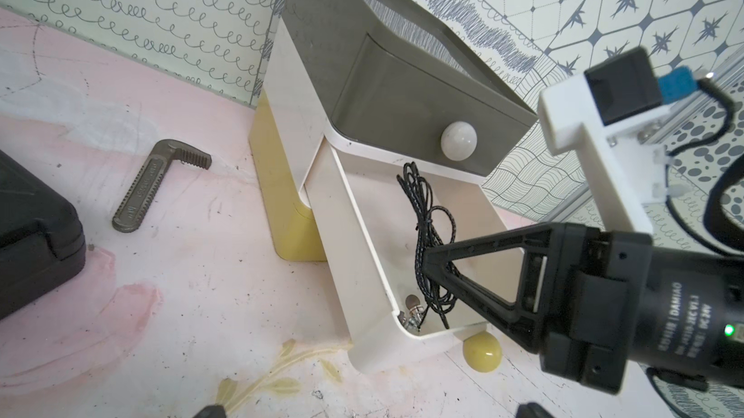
Prompt: How wide do my fingers need to spread to hold the white knob? No need to be exact.
Response: 28 mm

Prompt: I'd like to know the distance between the white knob located at 459,135 and the grey wrench located at 170,150. No need to be exact.
Response: 286 mm

Prompt: i need the depth for the grey wrench
No need to be exact.
Response: 313 mm

Prompt: I want to know how far the white knob is from the camera. No need to be exact.
Response: 242 mm

